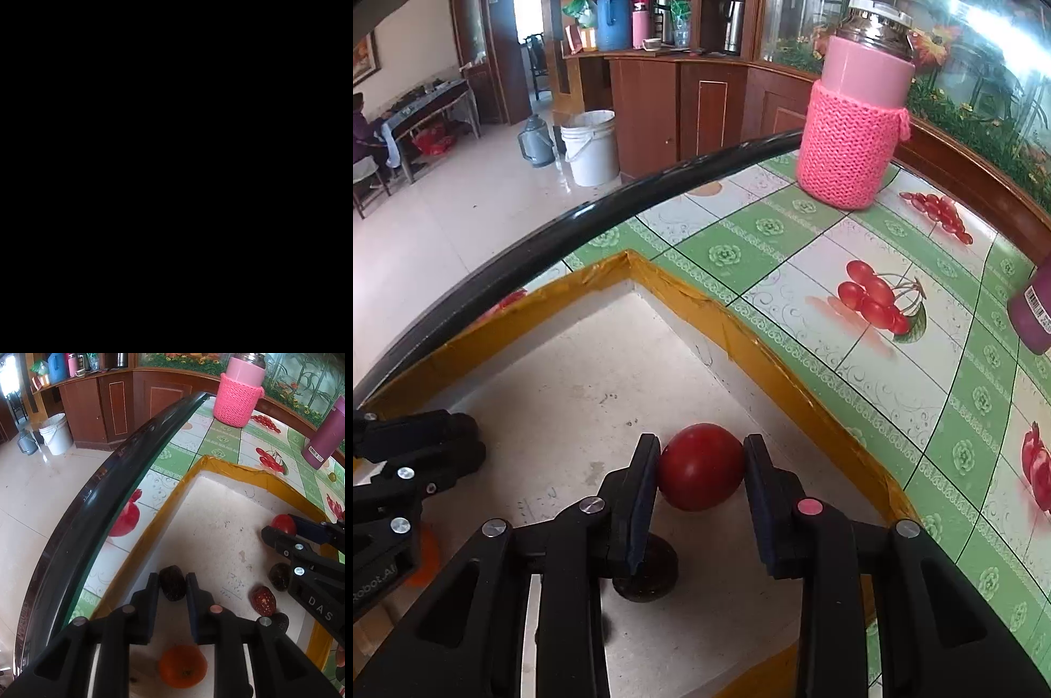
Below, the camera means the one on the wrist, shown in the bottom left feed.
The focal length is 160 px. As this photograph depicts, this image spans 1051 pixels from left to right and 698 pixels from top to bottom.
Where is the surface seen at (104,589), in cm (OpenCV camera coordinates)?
(-5.6, 5.2, 11.8)

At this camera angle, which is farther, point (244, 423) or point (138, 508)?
point (244, 423)

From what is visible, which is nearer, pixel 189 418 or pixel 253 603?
pixel 253 603

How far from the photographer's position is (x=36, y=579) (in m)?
0.116

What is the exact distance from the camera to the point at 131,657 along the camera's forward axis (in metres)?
0.093

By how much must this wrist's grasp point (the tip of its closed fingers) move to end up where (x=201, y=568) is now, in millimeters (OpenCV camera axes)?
(26, -6, 5)

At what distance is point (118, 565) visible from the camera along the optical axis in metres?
0.128

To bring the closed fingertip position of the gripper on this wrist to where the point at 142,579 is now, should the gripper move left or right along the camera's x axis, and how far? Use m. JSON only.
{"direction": "left", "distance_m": 0.023}

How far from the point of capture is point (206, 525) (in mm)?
153

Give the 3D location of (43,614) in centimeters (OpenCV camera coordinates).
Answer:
(-11.5, 7.6, 9.4)

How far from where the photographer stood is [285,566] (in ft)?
0.399

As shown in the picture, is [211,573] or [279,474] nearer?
[211,573]

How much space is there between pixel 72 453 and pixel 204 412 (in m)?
1.482

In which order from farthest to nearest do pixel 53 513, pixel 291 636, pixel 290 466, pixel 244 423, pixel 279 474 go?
pixel 53 513
pixel 244 423
pixel 290 466
pixel 279 474
pixel 291 636

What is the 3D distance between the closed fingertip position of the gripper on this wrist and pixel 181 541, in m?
0.033

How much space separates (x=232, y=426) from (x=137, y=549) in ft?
0.991

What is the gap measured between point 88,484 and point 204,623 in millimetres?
185

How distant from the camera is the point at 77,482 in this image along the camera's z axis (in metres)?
1.084

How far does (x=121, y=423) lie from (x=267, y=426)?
1.151 m

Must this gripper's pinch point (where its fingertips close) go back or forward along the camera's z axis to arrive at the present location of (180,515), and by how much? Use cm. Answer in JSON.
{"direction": "forward", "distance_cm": 2.6}

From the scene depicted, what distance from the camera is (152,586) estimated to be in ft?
0.314

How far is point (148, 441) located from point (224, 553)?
0.166m

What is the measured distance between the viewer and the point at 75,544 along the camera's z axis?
0.123m

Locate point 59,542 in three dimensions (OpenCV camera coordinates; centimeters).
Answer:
(-11.0, 1.5, 13.0)

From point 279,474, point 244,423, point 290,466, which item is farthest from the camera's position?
point 244,423

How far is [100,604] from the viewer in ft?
0.263

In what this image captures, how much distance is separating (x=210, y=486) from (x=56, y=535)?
0.175 metres
